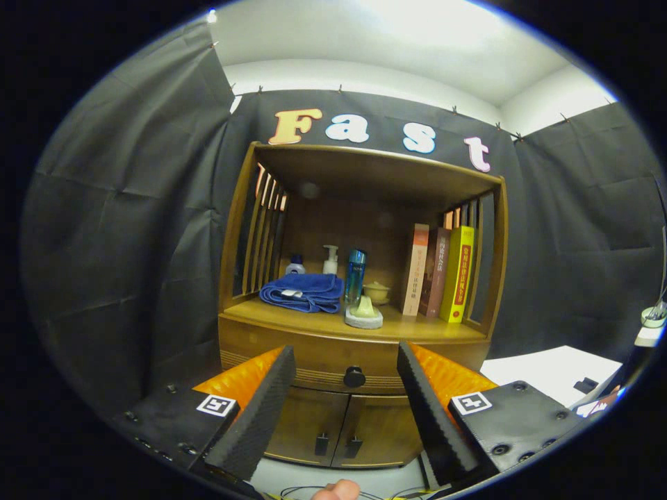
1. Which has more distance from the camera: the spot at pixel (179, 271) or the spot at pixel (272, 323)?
spot at pixel (179, 271)
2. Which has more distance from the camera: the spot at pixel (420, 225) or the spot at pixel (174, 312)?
spot at pixel (174, 312)
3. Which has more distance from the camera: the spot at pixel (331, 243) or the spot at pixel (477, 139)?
spot at pixel (477, 139)
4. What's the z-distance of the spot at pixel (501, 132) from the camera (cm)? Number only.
128.5
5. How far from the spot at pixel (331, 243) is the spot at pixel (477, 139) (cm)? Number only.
146.9
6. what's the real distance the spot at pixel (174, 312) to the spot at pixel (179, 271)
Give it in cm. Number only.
23.6
